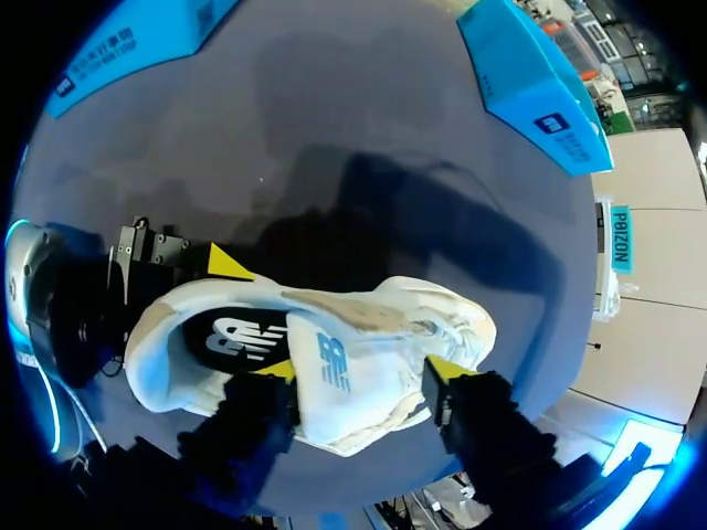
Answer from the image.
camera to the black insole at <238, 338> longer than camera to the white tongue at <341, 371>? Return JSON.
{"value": true}
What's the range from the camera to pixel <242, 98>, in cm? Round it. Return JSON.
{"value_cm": 15}
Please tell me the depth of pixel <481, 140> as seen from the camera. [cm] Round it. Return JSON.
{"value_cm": 26}
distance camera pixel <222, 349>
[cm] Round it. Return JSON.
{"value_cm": 13}
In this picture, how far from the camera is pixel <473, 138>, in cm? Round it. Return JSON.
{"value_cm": 25}
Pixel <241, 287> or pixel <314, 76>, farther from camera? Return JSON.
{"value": "pixel <314, 76>"}
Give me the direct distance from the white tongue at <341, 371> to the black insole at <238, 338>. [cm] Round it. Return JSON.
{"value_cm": 9}
